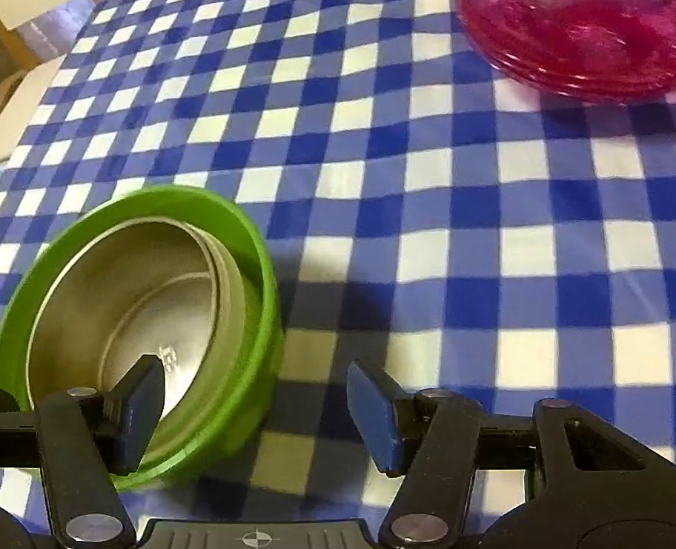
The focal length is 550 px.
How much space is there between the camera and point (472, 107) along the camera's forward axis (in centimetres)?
32.2

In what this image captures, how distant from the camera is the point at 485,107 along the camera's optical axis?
1.044 feet

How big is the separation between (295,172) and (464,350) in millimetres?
160

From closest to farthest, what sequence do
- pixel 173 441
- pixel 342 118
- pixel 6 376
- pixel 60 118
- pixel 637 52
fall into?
pixel 173 441
pixel 6 376
pixel 637 52
pixel 342 118
pixel 60 118

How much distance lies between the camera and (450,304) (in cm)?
26.7

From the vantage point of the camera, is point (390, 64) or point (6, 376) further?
point (390, 64)

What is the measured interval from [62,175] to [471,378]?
365 millimetres

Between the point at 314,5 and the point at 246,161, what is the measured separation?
0.573 ft

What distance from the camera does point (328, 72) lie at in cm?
38.4

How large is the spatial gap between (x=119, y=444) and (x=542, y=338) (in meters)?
0.20

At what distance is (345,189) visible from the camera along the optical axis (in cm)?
32.5

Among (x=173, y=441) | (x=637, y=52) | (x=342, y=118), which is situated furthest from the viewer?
(x=342, y=118)

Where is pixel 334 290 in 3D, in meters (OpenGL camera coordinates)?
(-0.002, -0.009, -0.292)

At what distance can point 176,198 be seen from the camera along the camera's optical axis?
0.831 ft

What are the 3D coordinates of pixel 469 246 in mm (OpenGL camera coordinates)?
(68, 14, -279)

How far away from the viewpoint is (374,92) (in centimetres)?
35.8

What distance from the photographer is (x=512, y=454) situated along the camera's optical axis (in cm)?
8.9

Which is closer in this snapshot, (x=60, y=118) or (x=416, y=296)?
(x=416, y=296)

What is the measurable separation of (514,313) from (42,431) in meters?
0.22

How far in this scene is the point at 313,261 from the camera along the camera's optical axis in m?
0.30

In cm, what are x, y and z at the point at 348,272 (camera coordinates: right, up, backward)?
(0.6, 0.1, -29.5)

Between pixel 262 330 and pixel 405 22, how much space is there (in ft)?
0.94
